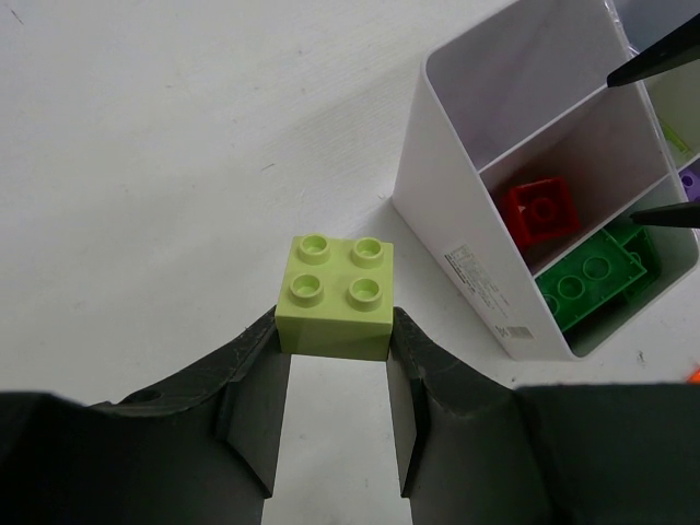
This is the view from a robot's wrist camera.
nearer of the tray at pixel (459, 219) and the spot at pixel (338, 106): the tray at pixel (459, 219)
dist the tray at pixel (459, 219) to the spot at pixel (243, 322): 14.7 cm
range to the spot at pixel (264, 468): 10.5 cm
